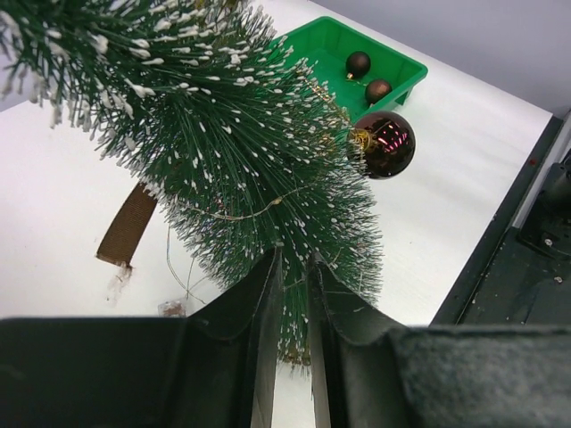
If a radar at the camera scanned the scene, which of the glossy ball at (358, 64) or the dark red bauble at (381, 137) would give the shorter echo delay?
=> the dark red bauble
If the gripper always grabs whichever remaining object is closest to the camera, would it grab the glossy ball earlier than the dark red bauble?
=> no
